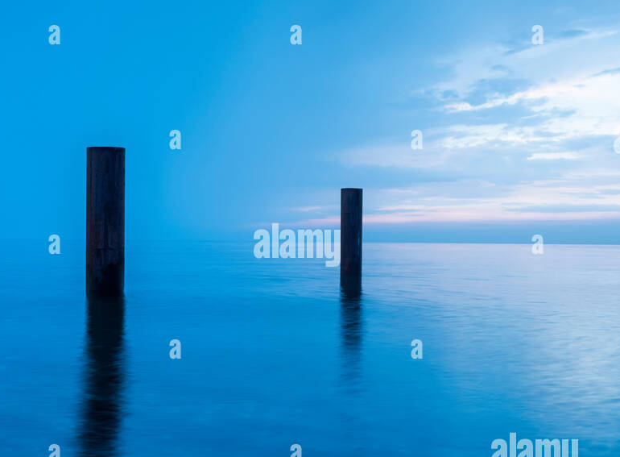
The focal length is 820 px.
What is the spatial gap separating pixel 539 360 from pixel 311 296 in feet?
39.8

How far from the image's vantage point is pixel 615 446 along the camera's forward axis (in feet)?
26.0

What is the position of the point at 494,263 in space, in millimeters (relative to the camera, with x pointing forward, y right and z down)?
(55414, 12397, 2403)

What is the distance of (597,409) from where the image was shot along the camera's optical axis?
9723 millimetres

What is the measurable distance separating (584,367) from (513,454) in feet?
19.2

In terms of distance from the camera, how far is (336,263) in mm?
56153

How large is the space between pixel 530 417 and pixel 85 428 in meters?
4.94

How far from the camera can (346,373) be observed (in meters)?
12.1

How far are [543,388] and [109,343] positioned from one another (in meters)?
7.47

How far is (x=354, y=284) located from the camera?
2389cm

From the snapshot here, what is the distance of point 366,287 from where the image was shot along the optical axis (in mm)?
29164

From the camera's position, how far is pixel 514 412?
9.67 meters

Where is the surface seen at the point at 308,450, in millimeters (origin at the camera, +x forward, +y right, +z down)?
(7580, -11, 2077)

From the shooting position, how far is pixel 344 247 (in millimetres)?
23315

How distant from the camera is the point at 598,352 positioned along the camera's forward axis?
14508 mm

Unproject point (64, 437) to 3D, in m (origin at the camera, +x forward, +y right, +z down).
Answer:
(7.87, -2.39, 2.03)

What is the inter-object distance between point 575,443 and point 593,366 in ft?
17.6

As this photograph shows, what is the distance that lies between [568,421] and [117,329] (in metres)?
9.82

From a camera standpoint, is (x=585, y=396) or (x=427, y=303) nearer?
(x=585, y=396)
